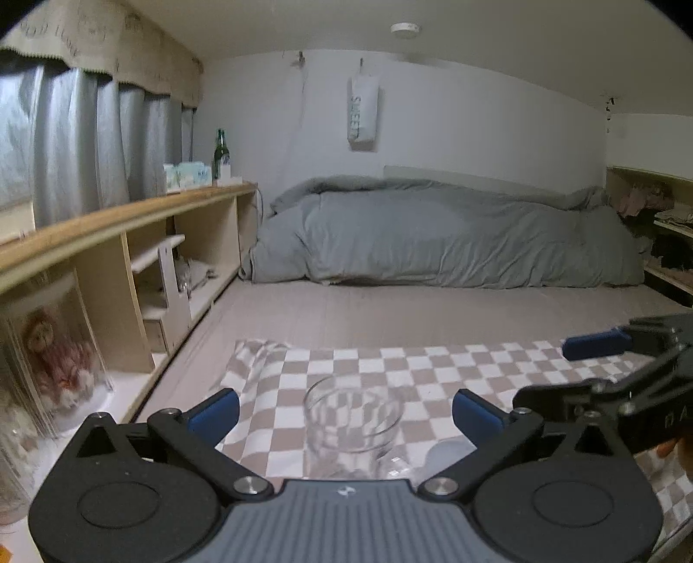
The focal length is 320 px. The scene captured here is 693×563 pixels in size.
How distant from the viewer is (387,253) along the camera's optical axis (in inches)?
42.47

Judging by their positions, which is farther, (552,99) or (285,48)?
(552,99)

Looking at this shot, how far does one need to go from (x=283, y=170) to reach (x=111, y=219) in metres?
1.089

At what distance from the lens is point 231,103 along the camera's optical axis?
1161mm

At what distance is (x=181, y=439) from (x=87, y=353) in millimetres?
493

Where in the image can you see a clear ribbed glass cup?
[351, 425]

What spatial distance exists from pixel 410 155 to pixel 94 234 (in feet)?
4.386

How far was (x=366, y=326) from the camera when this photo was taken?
0.828m

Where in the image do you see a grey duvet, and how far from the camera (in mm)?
[432, 234], 1120 mm

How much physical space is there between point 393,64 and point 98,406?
1600mm

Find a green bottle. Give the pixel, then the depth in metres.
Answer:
[221, 155], 1.196 metres

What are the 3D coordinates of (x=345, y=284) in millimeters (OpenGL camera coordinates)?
(2, 106, -1105)

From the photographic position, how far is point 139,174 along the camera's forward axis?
0.873m

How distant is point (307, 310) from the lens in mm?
890

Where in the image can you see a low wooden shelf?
(129, 243)

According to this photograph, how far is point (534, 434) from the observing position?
82 mm

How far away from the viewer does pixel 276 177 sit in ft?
4.369

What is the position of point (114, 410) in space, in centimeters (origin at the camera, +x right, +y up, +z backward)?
(-36.4, -15.0, -40.0)

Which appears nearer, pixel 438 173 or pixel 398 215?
pixel 398 215

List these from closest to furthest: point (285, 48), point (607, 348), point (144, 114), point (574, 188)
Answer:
point (607, 348) < point (144, 114) < point (285, 48) < point (574, 188)

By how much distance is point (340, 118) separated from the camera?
1.238 m

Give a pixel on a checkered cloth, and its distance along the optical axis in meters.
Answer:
(432, 372), 0.508 meters
